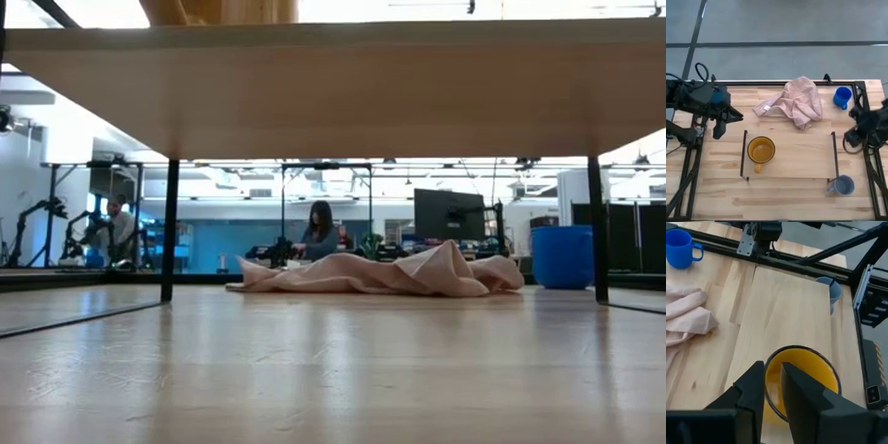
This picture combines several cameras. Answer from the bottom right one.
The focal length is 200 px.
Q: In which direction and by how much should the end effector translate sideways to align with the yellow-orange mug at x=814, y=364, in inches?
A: 3.2 right
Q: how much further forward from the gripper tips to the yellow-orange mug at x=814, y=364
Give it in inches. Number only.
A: 7.0
